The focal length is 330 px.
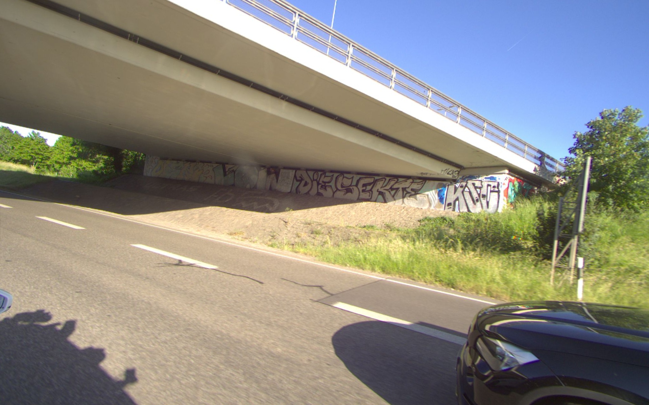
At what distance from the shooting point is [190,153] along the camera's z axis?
27.2 meters

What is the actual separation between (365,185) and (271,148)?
6881 millimetres

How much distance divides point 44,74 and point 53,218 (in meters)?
5.20

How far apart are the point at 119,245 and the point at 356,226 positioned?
12.6m

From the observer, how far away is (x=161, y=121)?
56.5 ft

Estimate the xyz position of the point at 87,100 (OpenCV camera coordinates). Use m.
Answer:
(-10.93, -4.92, 15.28)

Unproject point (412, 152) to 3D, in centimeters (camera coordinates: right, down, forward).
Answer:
(452, -298, 1736)

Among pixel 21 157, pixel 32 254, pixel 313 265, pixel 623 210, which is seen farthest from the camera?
pixel 21 157

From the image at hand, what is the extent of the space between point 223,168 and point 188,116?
580 inches

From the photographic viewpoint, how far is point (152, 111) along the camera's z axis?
606 inches

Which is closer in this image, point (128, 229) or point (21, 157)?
point (128, 229)

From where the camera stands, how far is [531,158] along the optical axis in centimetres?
1938

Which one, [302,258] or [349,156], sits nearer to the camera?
[302,258]

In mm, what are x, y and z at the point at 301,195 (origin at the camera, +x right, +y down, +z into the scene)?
(-1749, -1105, 23986)

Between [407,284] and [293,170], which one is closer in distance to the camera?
[407,284]

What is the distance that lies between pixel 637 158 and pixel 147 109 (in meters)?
22.4

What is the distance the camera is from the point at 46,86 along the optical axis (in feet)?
46.2

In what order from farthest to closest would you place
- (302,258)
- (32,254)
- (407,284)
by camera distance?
(302,258), (407,284), (32,254)

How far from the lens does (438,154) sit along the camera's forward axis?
1778 centimetres

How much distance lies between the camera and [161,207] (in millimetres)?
21684

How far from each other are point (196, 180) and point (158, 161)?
6.51 metres

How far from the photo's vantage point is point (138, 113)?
53.4ft

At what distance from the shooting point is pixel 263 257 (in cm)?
963
